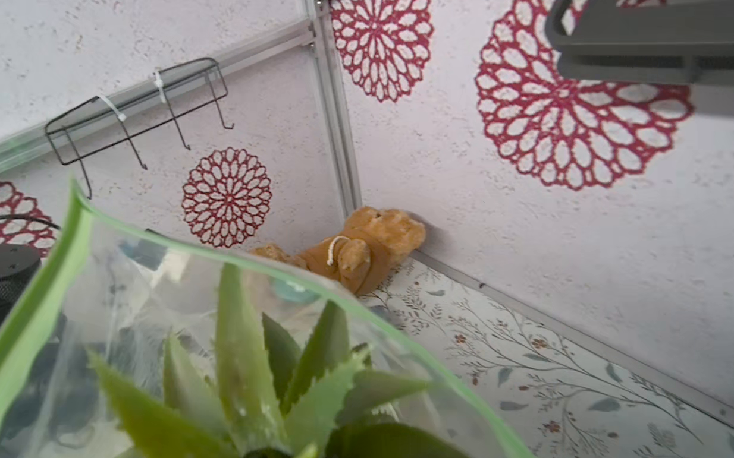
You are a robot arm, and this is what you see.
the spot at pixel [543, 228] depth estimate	57.2 cm
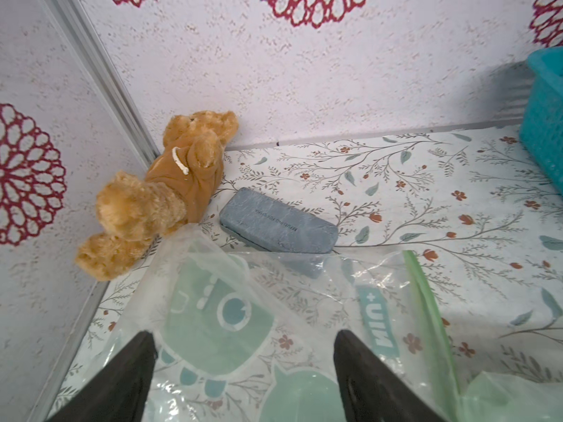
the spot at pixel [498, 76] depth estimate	42.2 cm
